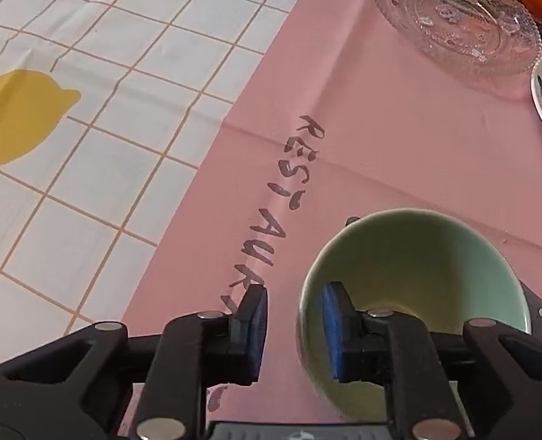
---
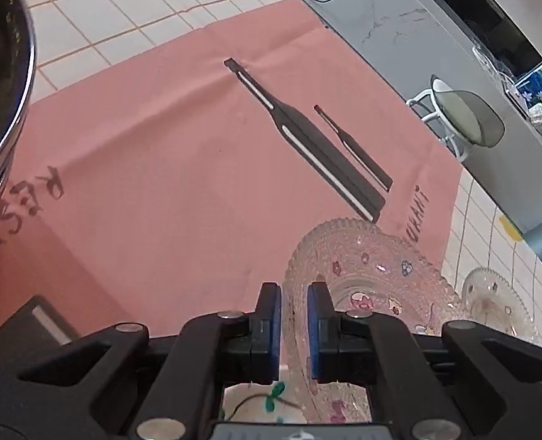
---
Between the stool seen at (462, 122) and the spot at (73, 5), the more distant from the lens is the stool seen at (462, 122).
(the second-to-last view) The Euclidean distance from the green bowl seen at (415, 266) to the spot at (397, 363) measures 4.7 inches.
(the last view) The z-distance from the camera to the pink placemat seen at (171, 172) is 10.7 inches.
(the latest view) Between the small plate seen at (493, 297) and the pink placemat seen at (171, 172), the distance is 13.2 inches.
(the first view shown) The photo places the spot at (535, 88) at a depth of 11.5 inches.
